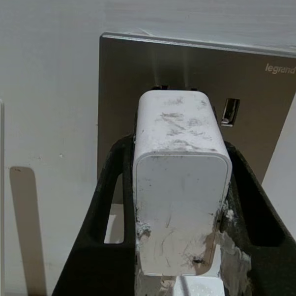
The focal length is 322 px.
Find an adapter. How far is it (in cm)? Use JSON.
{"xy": [181, 187], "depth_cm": 10.1}
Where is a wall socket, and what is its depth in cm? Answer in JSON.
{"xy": [263, 108], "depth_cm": 14.7}
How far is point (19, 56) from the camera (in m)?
0.14
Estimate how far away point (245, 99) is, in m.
0.14
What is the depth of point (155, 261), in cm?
11.7
